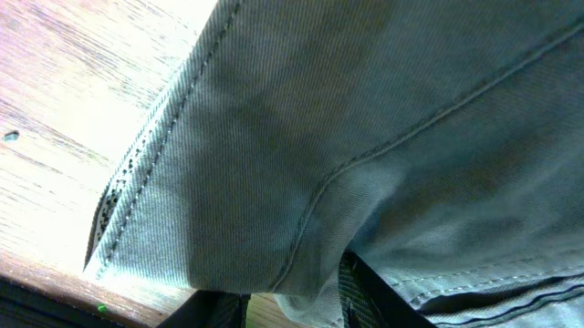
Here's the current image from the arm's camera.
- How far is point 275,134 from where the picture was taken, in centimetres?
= 6.8
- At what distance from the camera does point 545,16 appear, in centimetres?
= 4.9
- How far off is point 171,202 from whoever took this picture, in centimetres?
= 6.6
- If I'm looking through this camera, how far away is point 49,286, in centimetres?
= 15.4
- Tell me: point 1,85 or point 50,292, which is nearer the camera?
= point 1,85
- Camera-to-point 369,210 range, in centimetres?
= 8.0
